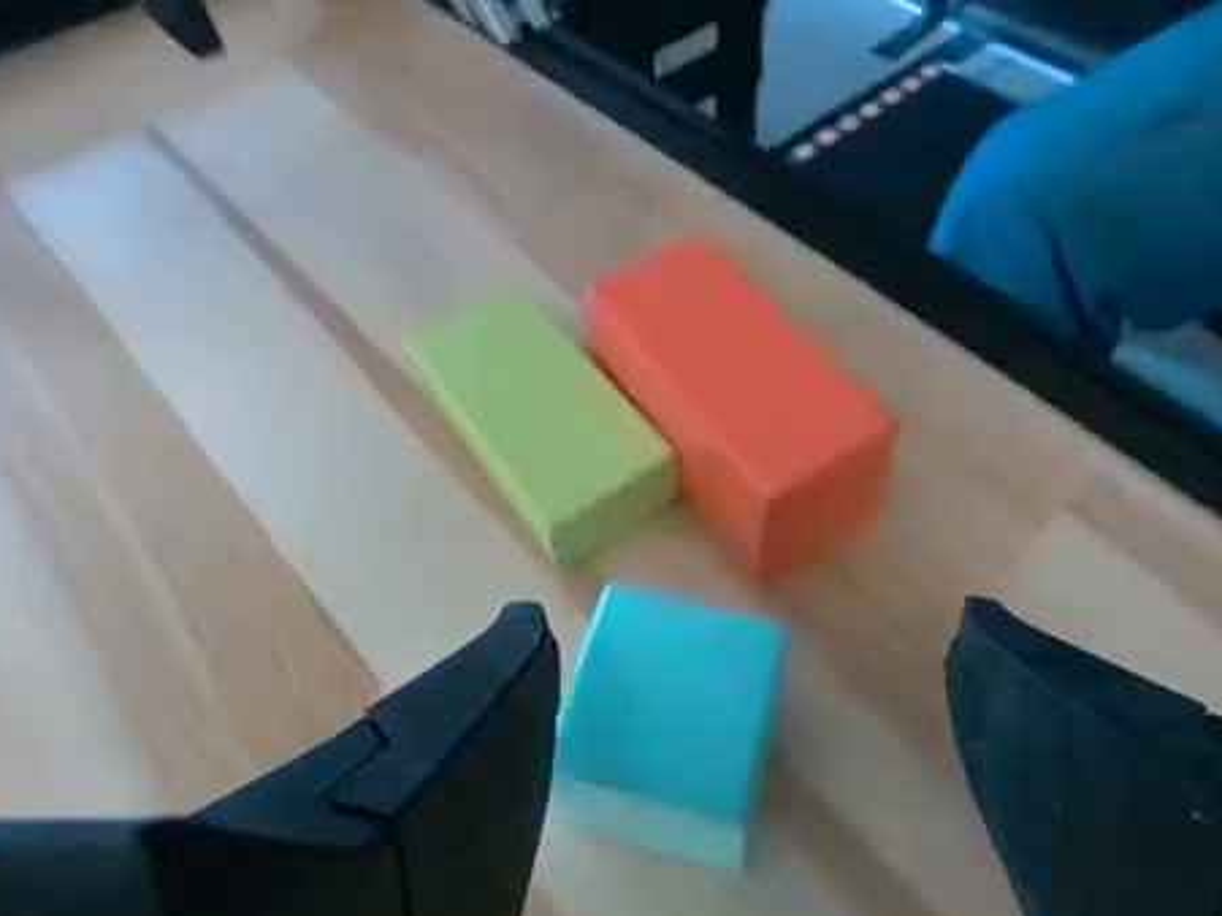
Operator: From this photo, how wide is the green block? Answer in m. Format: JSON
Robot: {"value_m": 0.030}
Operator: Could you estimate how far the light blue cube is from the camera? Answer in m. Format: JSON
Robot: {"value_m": 0.125}
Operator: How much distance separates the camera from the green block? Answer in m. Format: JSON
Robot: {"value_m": 0.173}
